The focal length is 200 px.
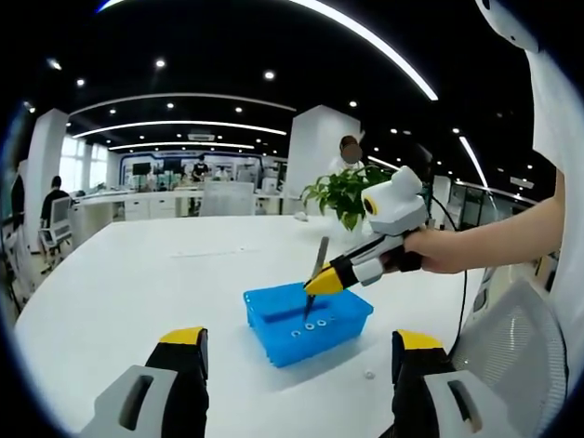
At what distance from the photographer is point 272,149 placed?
16.395 feet

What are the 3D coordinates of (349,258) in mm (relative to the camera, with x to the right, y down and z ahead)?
(76, 51, 249)

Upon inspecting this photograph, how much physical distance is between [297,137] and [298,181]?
94.2 centimetres

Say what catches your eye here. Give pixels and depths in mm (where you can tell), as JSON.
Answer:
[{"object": "potted plant", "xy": [342, 193], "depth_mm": 755}, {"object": "blue container", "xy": [351, 315]}, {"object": "tweezers", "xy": [319, 259], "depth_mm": 240}, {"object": "white table", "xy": [134, 284]}]

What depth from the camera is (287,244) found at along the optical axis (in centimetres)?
71.2

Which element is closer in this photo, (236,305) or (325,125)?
(236,305)

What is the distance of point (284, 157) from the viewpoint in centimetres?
506.5

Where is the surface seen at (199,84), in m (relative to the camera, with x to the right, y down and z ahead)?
(-1.604, -2.357, 2.514)

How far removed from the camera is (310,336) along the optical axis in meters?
0.198

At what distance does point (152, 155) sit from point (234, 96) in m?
2.927

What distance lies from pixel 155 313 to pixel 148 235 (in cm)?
52.9

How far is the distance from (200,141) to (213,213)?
4.012 meters

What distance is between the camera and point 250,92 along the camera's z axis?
297.8 cm

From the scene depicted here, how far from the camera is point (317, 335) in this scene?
0.672 ft

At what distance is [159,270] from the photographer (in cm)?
39.8

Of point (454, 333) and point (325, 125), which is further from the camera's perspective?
point (325, 125)

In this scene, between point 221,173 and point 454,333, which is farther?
point 221,173

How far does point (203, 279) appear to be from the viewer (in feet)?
1.299
